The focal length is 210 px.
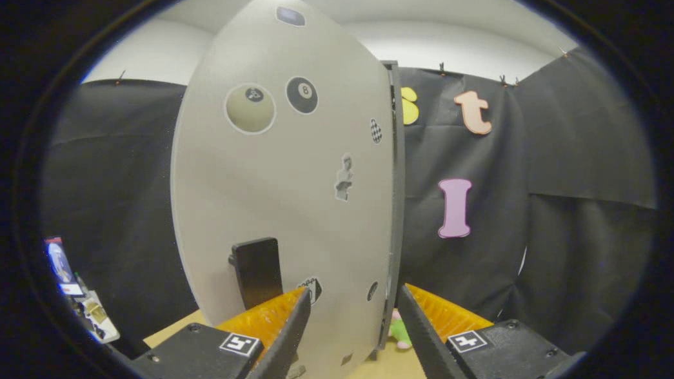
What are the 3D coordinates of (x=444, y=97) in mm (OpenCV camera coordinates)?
(530, -553, 845)

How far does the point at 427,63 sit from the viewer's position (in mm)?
892

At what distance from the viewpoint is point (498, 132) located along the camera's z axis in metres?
0.731

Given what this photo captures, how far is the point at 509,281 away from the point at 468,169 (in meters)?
0.691

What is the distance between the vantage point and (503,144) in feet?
2.360

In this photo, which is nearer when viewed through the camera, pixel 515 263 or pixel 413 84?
pixel 515 263

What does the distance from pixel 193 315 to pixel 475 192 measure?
1394mm

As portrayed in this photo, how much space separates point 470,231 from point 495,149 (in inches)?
18.12

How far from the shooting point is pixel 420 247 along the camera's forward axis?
34.72 inches

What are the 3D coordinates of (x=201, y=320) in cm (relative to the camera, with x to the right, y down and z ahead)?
(-56.4, 57.9, 52.6)

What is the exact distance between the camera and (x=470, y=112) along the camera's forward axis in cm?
79.2

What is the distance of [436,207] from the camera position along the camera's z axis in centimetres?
86.1

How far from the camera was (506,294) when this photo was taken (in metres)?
0.644

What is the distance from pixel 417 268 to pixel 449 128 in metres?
0.790

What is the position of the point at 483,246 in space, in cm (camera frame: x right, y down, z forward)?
(67.4, 28.5, 74.5)

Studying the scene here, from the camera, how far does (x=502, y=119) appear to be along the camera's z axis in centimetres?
71.4

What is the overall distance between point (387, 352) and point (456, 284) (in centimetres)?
54.1

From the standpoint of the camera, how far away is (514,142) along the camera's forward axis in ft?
2.262

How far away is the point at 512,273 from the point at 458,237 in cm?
40.4
